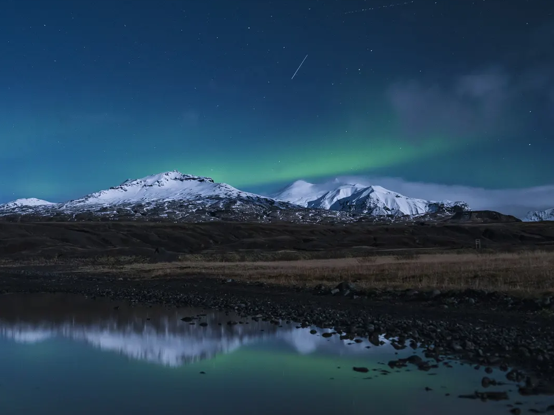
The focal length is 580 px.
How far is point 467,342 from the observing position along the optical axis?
68.5 ft

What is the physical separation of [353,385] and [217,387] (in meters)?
3.79

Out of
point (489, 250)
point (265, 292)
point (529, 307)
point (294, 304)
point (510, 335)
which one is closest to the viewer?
point (510, 335)

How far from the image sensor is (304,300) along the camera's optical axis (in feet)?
120

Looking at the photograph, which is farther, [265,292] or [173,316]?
[265,292]

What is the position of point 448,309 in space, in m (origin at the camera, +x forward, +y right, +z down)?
(29.31, 8.31, 4.97)

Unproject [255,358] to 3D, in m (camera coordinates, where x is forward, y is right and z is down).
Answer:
(20.38, -0.80, 5.27)

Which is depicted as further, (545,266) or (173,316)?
(545,266)

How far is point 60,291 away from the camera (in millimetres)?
49559

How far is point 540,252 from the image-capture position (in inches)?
2433

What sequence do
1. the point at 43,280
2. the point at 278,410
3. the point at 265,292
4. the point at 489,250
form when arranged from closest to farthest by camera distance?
the point at 278,410
the point at 265,292
the point at 43,280
the point at 489,250

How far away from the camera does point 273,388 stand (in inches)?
644

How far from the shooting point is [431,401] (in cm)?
1438

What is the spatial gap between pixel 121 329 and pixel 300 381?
44.2 ft

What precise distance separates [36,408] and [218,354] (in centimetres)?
817

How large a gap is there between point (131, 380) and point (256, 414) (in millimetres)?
5256

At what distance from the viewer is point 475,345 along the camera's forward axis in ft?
67.7

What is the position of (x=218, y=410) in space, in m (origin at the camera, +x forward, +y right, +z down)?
(14.12, -1.42, 4.90)

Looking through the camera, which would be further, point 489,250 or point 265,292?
point 489,250

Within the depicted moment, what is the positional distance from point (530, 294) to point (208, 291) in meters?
24.4

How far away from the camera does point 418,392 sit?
15.2 meters

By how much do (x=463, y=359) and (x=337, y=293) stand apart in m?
19.1

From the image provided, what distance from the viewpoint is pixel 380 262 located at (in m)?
62.5
